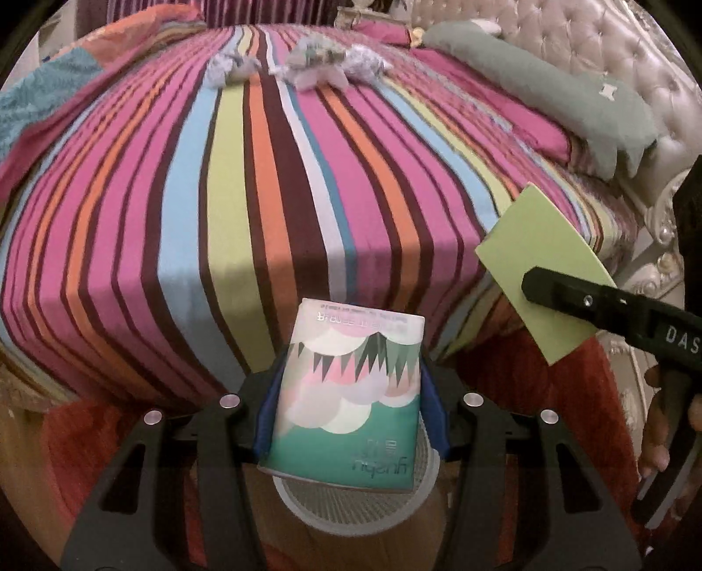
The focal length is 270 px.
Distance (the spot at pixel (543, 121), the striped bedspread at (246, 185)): 24 inches
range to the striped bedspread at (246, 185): 7 inches
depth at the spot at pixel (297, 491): 12 inches
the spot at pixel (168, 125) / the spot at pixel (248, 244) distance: 8 inches
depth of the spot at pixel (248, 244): 7 inches
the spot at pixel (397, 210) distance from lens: 8 inches
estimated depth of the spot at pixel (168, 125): 8 inches
